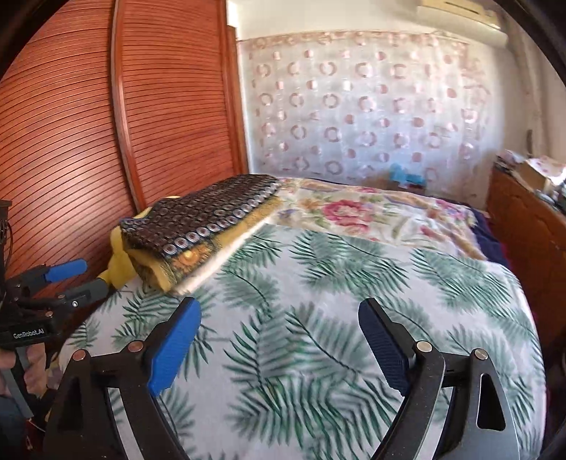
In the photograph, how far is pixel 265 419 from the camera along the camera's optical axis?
0.160 m

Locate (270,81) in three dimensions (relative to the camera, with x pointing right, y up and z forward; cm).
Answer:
(-12.1, 147.0, 188.0)

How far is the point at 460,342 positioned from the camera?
0.623 ft

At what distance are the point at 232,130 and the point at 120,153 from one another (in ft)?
2.432

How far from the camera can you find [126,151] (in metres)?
0.691

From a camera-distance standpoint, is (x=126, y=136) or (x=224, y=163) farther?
(x=224, y=163)

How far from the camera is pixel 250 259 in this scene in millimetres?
388

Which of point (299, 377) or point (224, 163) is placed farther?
point (224, 163)

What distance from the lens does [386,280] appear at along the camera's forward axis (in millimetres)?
310

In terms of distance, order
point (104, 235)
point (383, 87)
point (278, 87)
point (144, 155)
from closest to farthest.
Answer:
point (104, 235)
point (144, 155)
point (383, 87)
point (278, 87)

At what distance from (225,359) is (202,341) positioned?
0.136ft

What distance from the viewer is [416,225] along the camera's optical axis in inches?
34.52

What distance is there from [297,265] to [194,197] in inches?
12.60

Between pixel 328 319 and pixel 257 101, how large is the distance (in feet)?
7.579

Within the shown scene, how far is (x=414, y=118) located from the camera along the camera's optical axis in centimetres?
149.3

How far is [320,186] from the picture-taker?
1342mm

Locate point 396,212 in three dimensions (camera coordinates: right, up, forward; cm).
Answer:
(54.9, 9.0, 99.5)

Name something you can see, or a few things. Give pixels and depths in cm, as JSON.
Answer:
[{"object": "floral quilt", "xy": [372, 218], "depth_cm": 95.7}]
